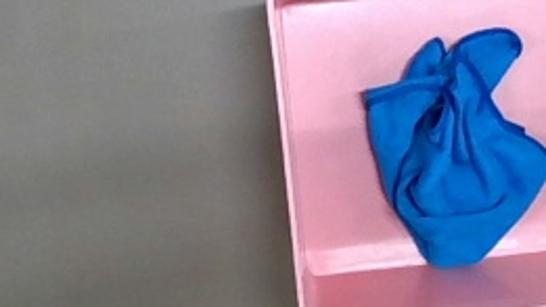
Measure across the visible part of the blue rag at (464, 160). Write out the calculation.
Physical span ≈ 16.6 cm
Edge pixels: (431, 39), (489, 249)
Apparent span = √((489 - 431)² + (249 - 39)²) = 218 px
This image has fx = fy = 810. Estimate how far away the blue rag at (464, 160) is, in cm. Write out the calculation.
Distance = focal length · physical span / apparent span = 810 · 16.6 / 218 = 61.7 cm
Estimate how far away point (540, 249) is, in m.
0.648
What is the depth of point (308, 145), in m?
0.630
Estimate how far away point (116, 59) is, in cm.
61.1
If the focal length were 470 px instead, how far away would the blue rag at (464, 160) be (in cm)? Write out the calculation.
Distance = focal length · physical span / apparent span = 470 · 16.6 / 218 = 35.8 cm
